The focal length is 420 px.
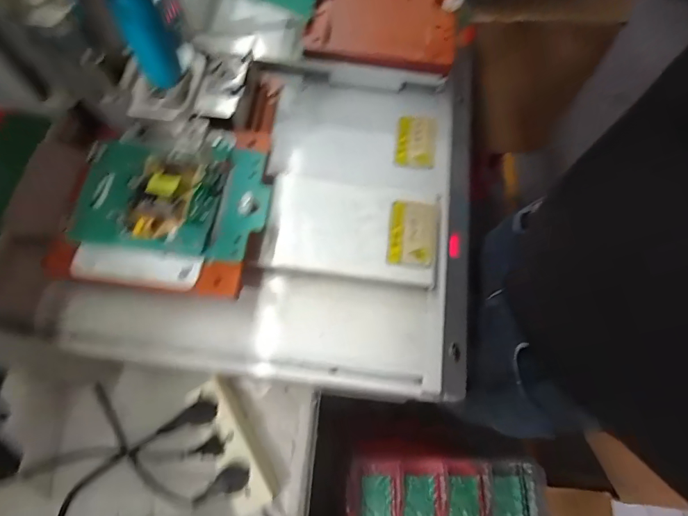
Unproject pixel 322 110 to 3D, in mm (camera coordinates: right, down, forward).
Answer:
(-31, -209, 592)

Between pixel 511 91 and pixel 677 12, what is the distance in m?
0.287

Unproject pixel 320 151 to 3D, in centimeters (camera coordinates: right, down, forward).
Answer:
(-3.2, -14.3, 56.5)

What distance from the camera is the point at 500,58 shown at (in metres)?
0.763

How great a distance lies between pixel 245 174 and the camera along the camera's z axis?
1.531 ft

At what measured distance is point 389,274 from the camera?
482 mm

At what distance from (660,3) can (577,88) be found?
0.173 meters

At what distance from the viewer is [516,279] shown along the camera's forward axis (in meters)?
0.454

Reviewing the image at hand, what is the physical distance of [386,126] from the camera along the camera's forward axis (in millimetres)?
585

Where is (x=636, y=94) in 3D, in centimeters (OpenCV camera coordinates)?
(58.5, -32.6, 83.4)

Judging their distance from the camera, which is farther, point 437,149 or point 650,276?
point 437,149

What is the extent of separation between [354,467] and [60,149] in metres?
0.710

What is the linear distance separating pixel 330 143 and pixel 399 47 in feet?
0.503

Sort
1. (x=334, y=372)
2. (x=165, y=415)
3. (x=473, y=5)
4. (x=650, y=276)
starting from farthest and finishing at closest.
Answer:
(x=473, y=5) > (x=165, y=415) > (x=334, y=372) > (x=650, y=276)

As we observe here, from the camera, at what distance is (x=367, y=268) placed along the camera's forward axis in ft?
1.586

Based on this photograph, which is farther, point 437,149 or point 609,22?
point 609,22

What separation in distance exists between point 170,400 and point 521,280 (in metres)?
0.484

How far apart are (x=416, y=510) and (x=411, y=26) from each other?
2.698 feet

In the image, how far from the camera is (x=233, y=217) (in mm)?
445

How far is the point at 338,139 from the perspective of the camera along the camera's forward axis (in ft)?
1.892

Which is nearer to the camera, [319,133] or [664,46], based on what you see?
[319,133]

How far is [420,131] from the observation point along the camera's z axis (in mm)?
575

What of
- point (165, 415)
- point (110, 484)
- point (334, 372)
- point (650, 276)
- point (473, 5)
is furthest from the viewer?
point (473, 5)
